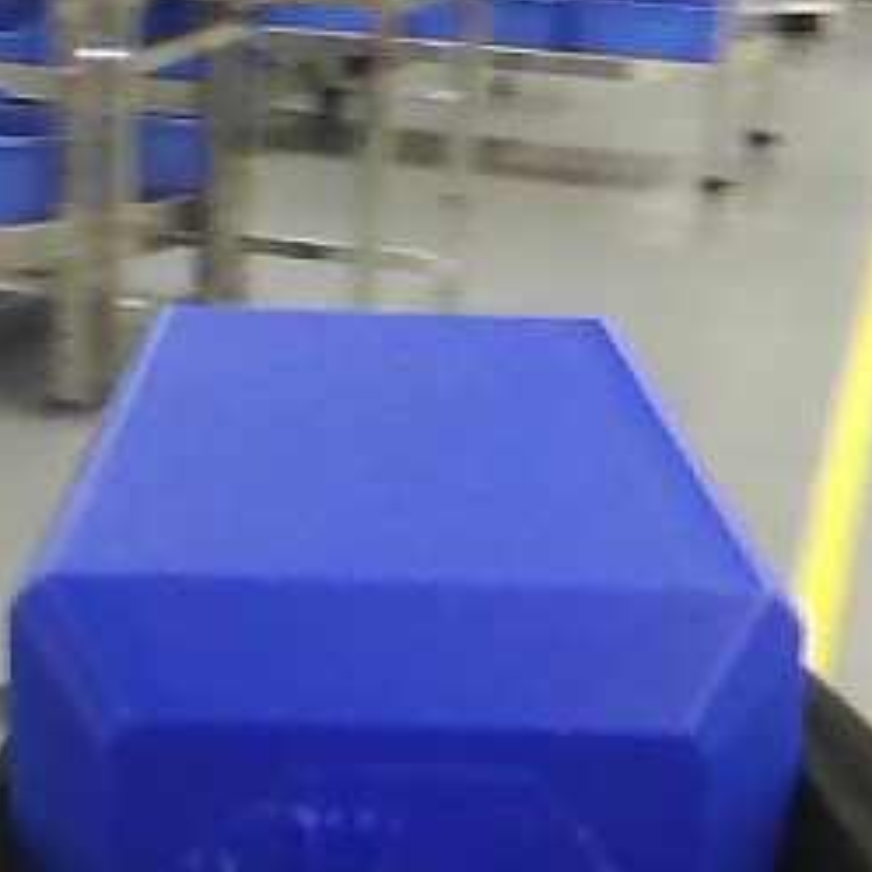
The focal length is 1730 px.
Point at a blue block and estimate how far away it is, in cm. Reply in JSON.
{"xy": [393, 621], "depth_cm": 10.7}
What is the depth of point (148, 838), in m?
0.097
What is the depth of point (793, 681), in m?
0.107
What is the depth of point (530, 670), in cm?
10.1
